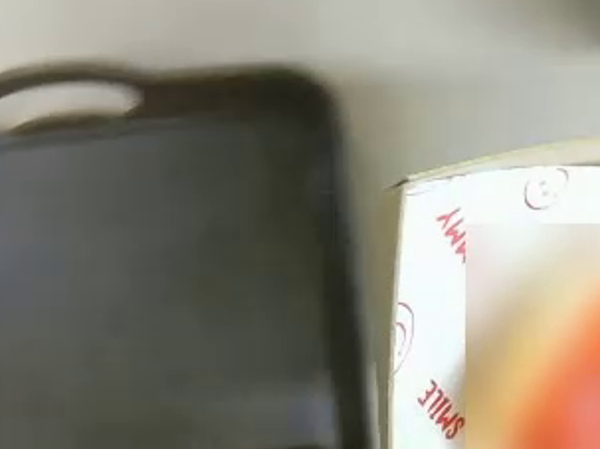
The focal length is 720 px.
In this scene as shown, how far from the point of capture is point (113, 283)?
0.370 metres

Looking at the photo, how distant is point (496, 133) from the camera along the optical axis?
0.373m

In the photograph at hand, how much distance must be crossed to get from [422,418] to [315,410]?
24.3 centimetres

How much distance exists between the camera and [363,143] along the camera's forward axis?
37.0cm

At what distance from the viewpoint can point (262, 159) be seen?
367 millimetres

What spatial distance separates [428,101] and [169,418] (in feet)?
0.723

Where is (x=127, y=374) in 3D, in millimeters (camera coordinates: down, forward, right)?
(80, 376, -94)

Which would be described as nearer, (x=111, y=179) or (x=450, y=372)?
(x=450, y=372)

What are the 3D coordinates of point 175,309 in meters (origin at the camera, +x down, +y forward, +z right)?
(0.044, 0.373, -0.066)

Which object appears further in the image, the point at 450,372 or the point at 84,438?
the point at 84,438

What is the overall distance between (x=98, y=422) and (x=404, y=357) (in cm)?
28.1

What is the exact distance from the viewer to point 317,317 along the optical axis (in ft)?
1.236

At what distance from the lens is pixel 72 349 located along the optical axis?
1.223 ft

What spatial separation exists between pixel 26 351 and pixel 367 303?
0.189 meters

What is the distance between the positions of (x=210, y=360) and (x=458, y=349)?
247 mm

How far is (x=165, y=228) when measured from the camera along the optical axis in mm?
367

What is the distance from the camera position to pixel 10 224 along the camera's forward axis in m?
0.363

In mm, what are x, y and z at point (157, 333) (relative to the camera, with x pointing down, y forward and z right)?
(57, 374, -76)

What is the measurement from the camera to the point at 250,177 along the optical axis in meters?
0.367

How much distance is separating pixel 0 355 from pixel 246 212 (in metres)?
0.159
